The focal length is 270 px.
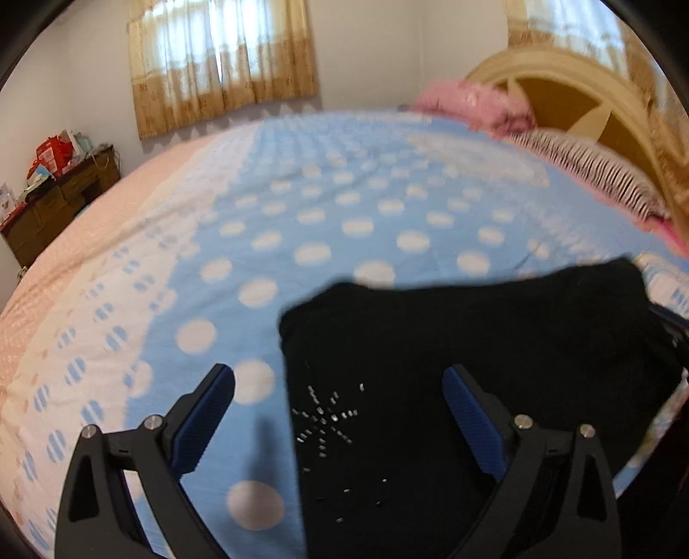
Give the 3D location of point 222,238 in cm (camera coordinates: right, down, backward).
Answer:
(-12.0, -5.9, -25.7)

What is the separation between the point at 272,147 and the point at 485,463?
26.49 inches

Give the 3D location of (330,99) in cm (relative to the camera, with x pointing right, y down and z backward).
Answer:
(-4.8, -156.5, -171.5)

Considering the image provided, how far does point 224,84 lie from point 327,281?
2.17m

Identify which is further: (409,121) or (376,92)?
(376,92)

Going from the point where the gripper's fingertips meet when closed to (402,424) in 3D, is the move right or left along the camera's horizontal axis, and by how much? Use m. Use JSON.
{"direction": "right", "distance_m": 0.032}

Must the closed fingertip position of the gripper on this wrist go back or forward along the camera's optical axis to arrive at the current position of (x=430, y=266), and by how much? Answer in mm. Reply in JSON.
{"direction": "forward", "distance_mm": 72}

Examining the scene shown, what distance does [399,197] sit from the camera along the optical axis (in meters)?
0.30

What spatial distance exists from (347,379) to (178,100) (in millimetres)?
2344

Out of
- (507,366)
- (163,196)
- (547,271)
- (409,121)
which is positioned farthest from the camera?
(409,121)

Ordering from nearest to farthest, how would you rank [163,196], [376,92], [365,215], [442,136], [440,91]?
[365,215] → [163,196] → [442,136] → [440,91] → [376,92]

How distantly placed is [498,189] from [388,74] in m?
2.08

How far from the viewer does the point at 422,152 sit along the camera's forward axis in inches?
17.82

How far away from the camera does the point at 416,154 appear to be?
1.434 feet

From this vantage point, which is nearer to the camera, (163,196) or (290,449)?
(290,449)

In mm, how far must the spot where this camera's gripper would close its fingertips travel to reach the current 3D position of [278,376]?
40

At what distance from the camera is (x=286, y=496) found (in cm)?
9.9

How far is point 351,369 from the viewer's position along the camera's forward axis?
0.13m

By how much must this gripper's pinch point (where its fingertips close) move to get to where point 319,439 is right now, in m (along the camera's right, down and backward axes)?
(-0.008, 0.034, 0.020)

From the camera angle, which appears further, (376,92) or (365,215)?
(376,92)

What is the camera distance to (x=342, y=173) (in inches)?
14.46

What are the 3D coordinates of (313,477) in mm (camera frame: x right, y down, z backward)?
(-10, 85, -100)

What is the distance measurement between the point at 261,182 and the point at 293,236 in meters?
0.18

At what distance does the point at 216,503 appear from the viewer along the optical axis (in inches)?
3.63

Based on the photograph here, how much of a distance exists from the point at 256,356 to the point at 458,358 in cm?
11.9

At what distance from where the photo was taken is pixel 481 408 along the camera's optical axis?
7.4 centimetres

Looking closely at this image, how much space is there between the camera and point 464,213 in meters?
0.27
